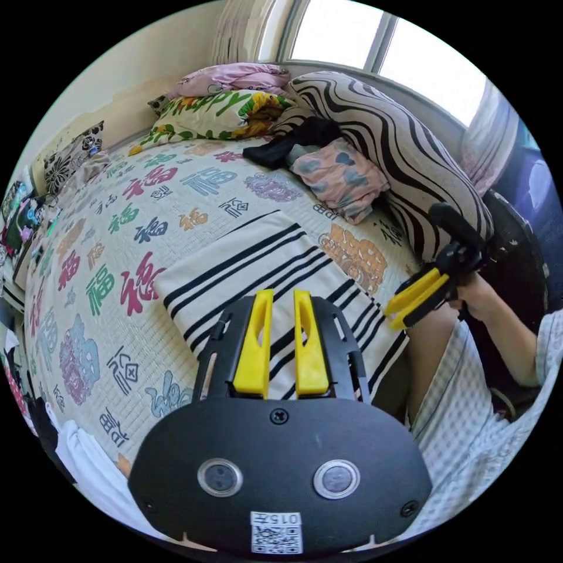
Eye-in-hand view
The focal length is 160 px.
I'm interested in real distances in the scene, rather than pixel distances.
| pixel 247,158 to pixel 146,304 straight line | 24.0 inches |
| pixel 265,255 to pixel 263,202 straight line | 7.5 inches |
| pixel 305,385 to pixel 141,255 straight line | 15.5 inches |
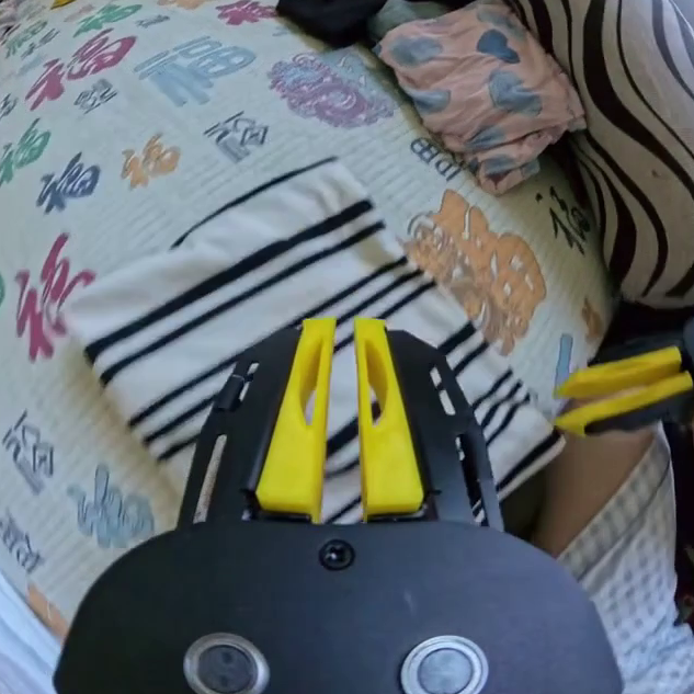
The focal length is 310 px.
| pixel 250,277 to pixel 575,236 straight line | 17.5 inches |
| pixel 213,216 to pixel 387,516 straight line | 11.3 inches |
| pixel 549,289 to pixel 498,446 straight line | 8.0 inches |
